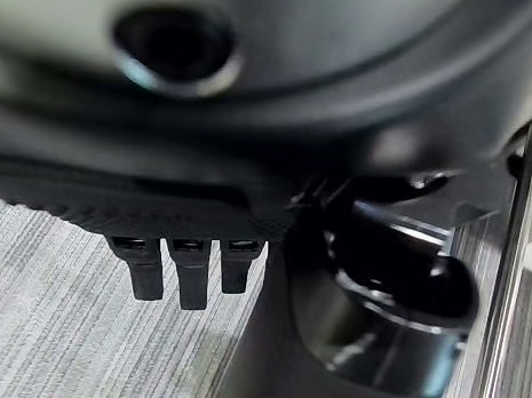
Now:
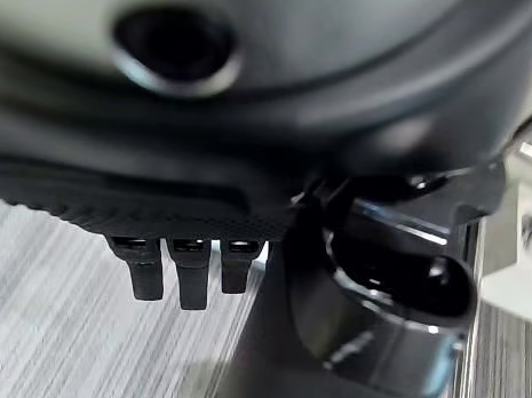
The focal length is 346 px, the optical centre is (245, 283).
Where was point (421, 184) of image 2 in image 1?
on the gripper
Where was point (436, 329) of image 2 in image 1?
on the gripper
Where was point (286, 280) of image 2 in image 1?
on the gripper
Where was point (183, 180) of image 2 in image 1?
on the gripper
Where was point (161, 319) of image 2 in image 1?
hidden
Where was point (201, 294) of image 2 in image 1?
on the gripper
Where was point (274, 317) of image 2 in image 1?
on the gripper
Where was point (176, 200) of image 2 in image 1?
on the gripper
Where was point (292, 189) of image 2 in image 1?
on the gripper
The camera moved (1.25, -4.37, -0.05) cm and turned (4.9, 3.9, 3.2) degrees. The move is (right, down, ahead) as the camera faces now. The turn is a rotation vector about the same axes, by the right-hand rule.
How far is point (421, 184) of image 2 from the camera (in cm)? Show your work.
In image 1: it moves with the camera, so can't triangulate
Estimated depth ≈ 6.8 cm
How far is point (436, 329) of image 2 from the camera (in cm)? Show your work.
In image 1: it moves with the camera, so can't triangulate
Estimated depth ≈ 5.4 cm
